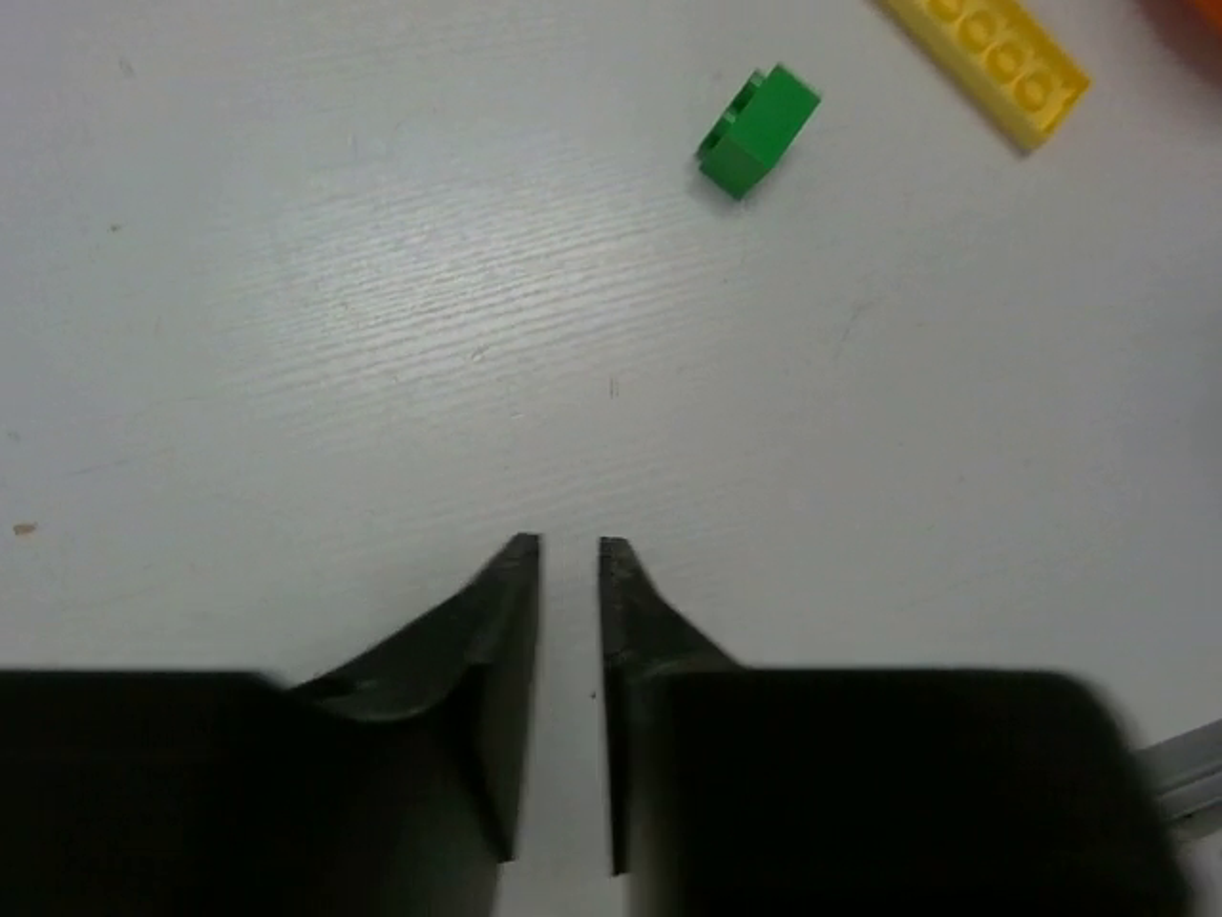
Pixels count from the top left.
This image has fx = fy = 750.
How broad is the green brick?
My estimate is 2.3 cm.
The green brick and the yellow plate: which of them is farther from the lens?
The yellow plate, by depth.
